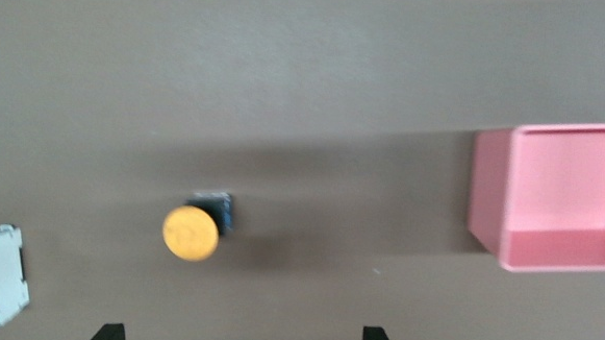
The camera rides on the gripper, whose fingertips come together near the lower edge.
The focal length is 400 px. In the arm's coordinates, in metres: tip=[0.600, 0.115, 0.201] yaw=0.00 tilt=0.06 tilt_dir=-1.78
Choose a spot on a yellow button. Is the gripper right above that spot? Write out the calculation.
Yellow button: pixel (190, 229)
Going straight down, the gripper lands at: (262, 217)
Gap right in the image ≈ -0.049 m
Gap up in the image ≈ 0.011 m (measured parallel to the ground, though from here the point appears below the landing spot)
Image right, in the arm's axes = (cos(yaw), sin(yaw)) = (cos(0.00), sin(0.00)) = (1.000, 0.000)
Image up, in the arm's axes = (-sin(yaw), cos(yaw)) = (0.000, 1.000)
Move = gap right × image right + gap up × image up = -0.049 × (1.000, 0.000) + 0.011 × (0.000, 1.000) = (-0.049, 0.011) m
New position = tip + move = (0.600, 0.115) + (-0.049, 0.011) = (0.551, 0.126) m
Length of the move = √((-0.049)² + 0.011²) = 0.050 m
Lined up (within 0.02 m)? 0.050 ≥ 0.02, so no
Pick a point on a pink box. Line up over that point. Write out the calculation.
Pink box: pixel (536, 214)
Going straight down, the gripper lands at: (262, 217)
Gap right in the image ≈ 0.250 m
Gap up in the image ≈ 0.000 m
Image right, in the arm's axes = (cos(yaw), sin(yaw)) = (cos(0.00), sin(0.00)) = (1.000, 0.000)
Image up, in the arm's axes = (-sin(yaw), cos(yaw)) = (0.000, 1.000)
Move = gap right × image right + gap up × image up = 0.250 × (1.000, 0.000) + 0.000 × (0.000, 1.000) = (0.250, 0.000) m
New position = tip + move = (0.600, 0.115) + (0.250, 0.000) = (0.850, 0.115) m
Length of the move = √(0.250² + 0.000²) = 0.250 m
Already lined up (within 0.02 m)? 0.250 ≥ 0.02, so no
